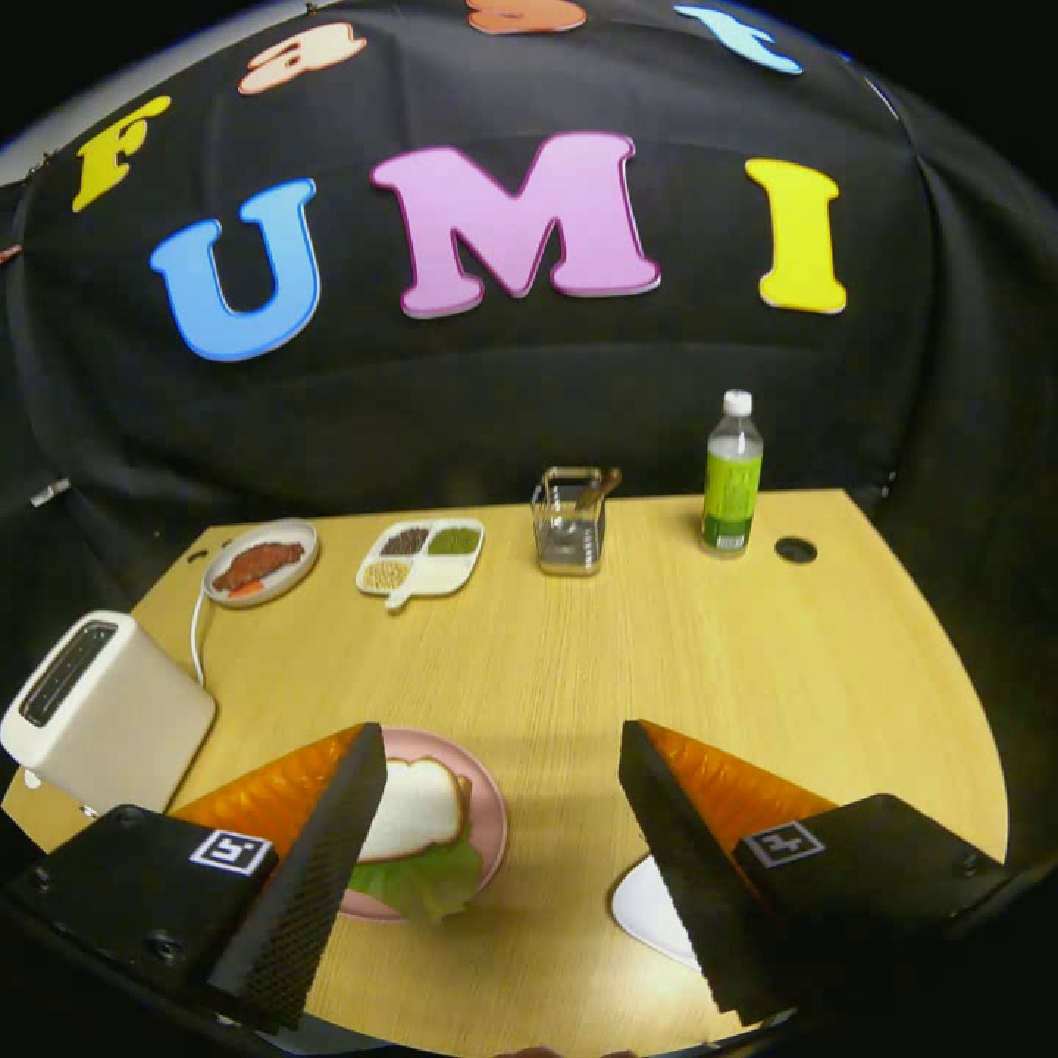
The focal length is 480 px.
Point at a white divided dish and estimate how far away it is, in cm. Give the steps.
Location: (420, 559)
Opposite edges: (356, 579), (483, 540)
Apparent size = sqrt((483 - 356)^2 + (579 - 540)^2) = 133 px
Real size: about 17.6 cm
Depth = focal length * real size / apparent size = 480 * 17.6 / 133 = 63.5 cm
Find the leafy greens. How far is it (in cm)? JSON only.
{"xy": [420, 879], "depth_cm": 26.3}
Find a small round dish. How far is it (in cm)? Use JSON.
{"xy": [260, 563], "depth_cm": 66.3}
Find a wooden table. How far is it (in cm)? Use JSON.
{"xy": [582, 661], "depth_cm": 44.4}
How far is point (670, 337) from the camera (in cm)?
57.9
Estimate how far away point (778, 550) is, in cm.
52.8
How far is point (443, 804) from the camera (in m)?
0.32
